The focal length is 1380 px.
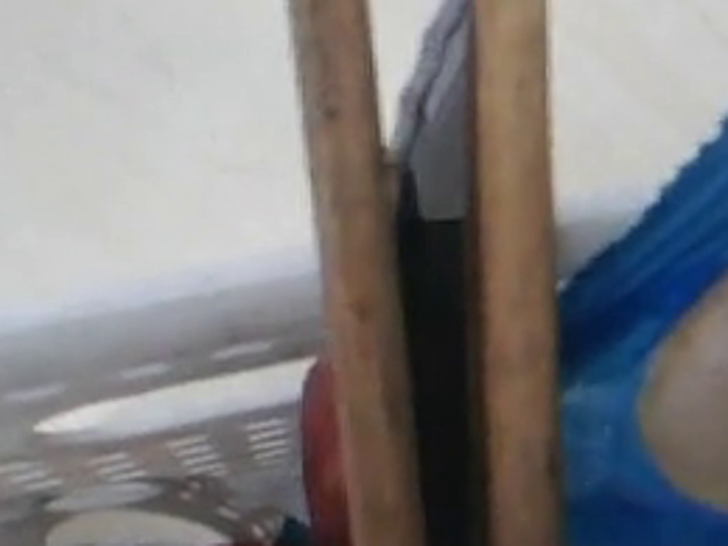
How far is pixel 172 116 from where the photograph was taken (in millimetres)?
204

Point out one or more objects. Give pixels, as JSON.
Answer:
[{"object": "chopsticks", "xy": [343, 281]}]

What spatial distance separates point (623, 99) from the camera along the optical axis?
206 millimetres

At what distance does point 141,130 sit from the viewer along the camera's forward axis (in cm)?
20.3

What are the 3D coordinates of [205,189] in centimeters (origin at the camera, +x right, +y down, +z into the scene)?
(-2.3, -1.2, 20.1)

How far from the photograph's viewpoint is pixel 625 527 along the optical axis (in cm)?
10.5

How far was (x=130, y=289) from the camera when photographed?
19.4 centimetres

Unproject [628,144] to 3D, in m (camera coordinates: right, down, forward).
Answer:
(0.039, -0.019, 0.205)

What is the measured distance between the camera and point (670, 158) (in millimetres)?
204

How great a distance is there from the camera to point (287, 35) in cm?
20.7

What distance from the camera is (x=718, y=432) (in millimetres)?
99
